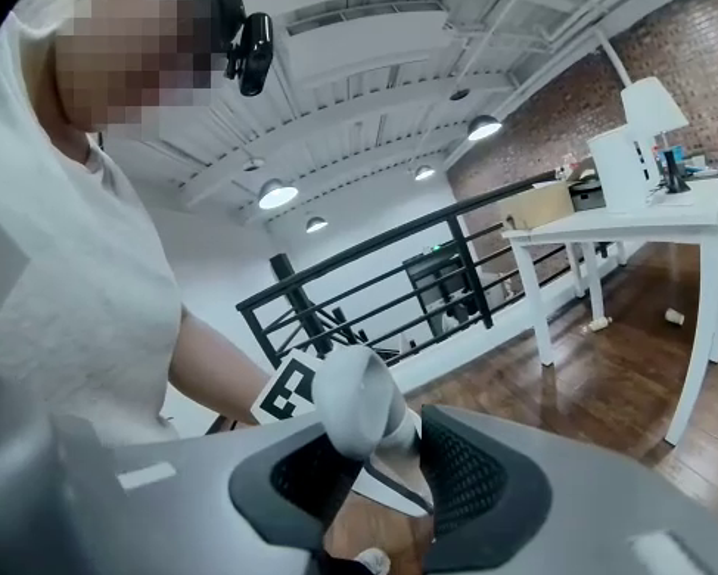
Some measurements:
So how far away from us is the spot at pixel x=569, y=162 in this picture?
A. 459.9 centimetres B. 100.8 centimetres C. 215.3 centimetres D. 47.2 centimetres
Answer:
B. 100.8 centimetres
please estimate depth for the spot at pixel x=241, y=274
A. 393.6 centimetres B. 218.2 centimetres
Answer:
A. 393.6 centimetres
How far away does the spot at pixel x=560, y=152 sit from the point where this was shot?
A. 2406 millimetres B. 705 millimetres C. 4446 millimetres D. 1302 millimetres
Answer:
A. 2406 millimetres
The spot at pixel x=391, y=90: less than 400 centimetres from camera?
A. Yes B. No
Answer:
A. Yes
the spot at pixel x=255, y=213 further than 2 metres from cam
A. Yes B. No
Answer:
A. Yes
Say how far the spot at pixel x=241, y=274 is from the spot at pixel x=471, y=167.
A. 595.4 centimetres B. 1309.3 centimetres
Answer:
A. 595.4 centimetres
